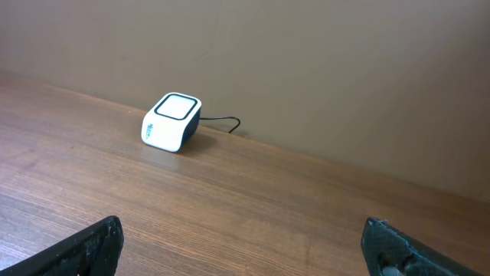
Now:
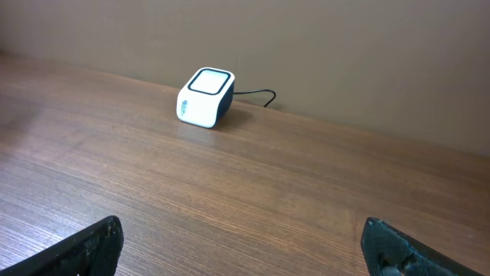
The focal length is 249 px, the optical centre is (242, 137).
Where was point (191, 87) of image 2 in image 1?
[157, 111]
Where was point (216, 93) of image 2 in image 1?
[182, 118]
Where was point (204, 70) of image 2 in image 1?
[171, 95]
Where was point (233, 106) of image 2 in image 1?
[198, 131]
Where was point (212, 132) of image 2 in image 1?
[176, 156]
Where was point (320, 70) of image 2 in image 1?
[281, 101]
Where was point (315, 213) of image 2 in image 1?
[272, 238]
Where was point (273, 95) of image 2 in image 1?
[238, 122]
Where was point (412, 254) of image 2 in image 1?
on the gripper
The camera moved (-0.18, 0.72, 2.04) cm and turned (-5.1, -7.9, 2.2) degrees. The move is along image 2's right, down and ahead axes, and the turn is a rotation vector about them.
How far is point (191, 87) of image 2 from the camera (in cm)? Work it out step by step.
Match in image 1: (157, 111)
Lens distortion: small
Corrected for the turn = (157, 111) rotated by (5.1, 7.9, -2.2) degrees = (192, 92)
Shift in y = 92 - 87 = 5 px, too small to triangulate
Estimated depth ≈ 51.0 cm
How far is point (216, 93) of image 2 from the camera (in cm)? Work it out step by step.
Match in image 1: (182, 118)
Lens distortion: small
Corrected for the turn = (182, 118) rotated by (5.1, 7.9, -2.2) degrees = (216, 98)
Shift in y = 98 - 93 = 5 px, too small to triangulate
Estimated depth ≈ 49.7 cm
